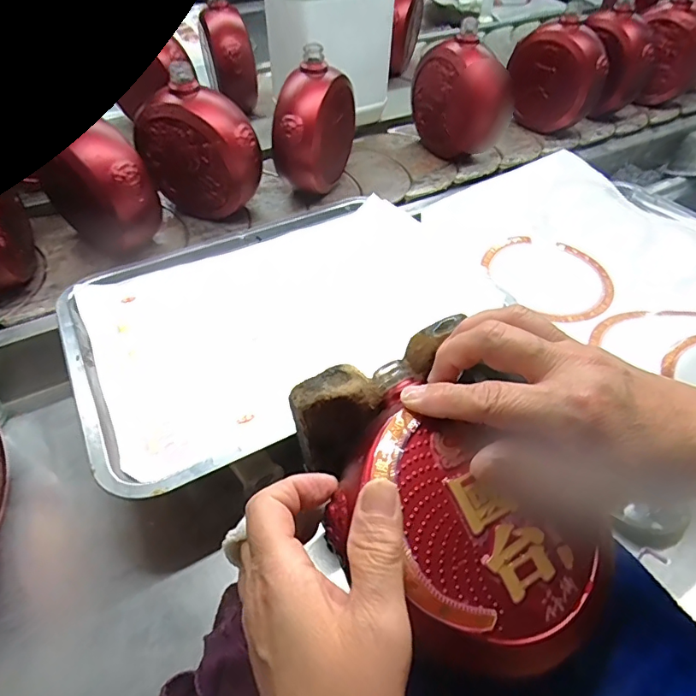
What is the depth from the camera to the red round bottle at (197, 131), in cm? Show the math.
Opposite edges: (143, 103), (252, 197)
Physical size across the view ≈ 16.0 cm
Apparent size = √((252 - 143)² + (197 - 103)²) = 144 px
Focal length ≈ 480 px
Distance = focal length × physical size / apparent size = 480 × 16.0 / 144 = 53.3 cm
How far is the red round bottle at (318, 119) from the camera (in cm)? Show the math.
Opposite edges: (323, 47), (291, 184)
Physical size across the view ≈ 16.6 cm
Apparent size = √((323 - 291)² + (184 - 47)²) = 141 px
Distance = focal length × physical size / apparent size = 480 × 16.6 / 141 = 56.5 cm
